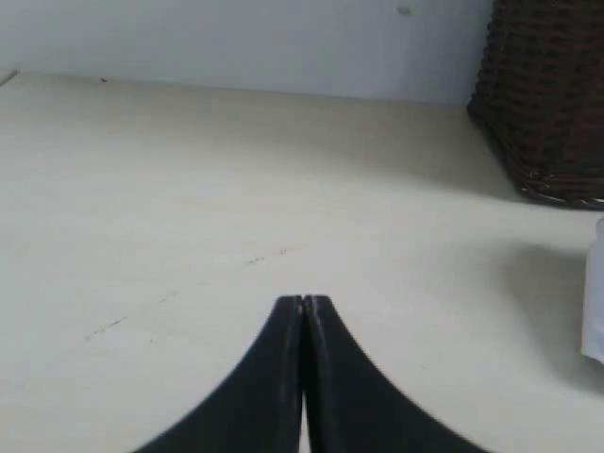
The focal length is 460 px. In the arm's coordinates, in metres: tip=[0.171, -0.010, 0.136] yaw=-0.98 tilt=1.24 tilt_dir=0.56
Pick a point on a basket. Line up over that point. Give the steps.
Basket: pixel (552, 94)
Spot straight below the gripper: below the image
Gap right in the image ≈ 0.249 m
Gap up in the image ≈ 0.347 m
Image right, in the arm's axes = (cos(yaw), sin(yaw)) = (cos(-0.98), sin(-0.98)) = (0.557, -0.830)
Image up, in the arm's axes = (-sin(yaw), cos(yaw)) = (0.830, 0.557)
Move = gap right × image right + gap up × image up = 0.249 × (0.557, -0.830) + 0.347 × (0.830, 0.557) = (0.427, -0.013) m
Goal = tip + move = (0.171, -0.010) + (0.427, -0.013) = (0.598, -0.023) m
Length of the move = √(0.427² + (-0.013)²) = 0.427 m
Lined up to begin with (within 0.02 m)? 0.427 ≥ 0.02, so no
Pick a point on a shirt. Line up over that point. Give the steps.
Shirt: pixel (595, 284)
Spot straight below the gripper: below the image
Gap right in the image ≈ 0.223 m
Gap up in the image ≈ 0.154 m
Image right, in the arm's axes = (cos(yaw), sin(yaw)) = (cos(-0.98), sin(-0.98)) = (0.557, -0.830)
Image up, in the arm's axes = (-sin(yaw), cos(yaw)) = (0.830, 0.557)
Move = gap right × image right + gap up × image up = 0.223 × (0.557, -0.830) + 0.154 × (0.830, 0.557) = (0.252, -0.099) m
Goal = tip + move = (0.171, -0.010) + (0.252, -0.099) = (0.423, -0.109) m
Length of the move = √(0.252² + (-0.099)²) = 0.271 m
Lined up to begin with (within 0.02 m)? 0.271 ≥ 0.02, so no
